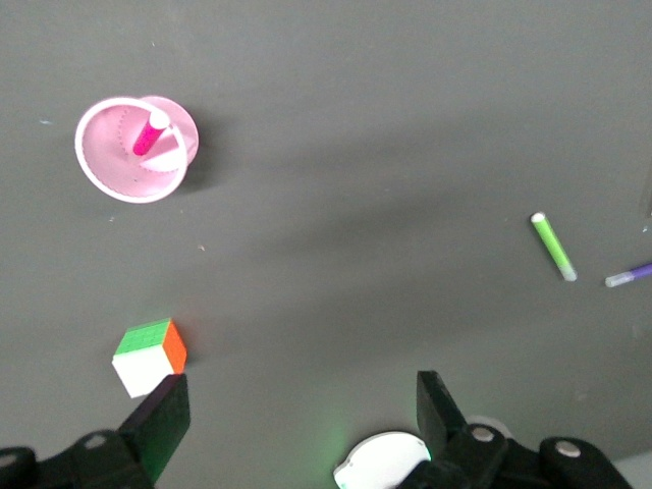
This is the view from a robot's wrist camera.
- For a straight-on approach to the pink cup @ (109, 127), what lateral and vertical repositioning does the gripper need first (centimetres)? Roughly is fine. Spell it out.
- Left: twenty centimetres and up: sixteen centimetres
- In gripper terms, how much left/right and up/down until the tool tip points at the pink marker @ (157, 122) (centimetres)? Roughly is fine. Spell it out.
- Left: thirteen centimetres and up: fifteen centimetres
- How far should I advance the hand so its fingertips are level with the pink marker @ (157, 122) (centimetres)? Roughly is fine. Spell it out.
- Eighteen centimetres
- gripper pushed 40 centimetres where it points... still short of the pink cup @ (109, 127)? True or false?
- False
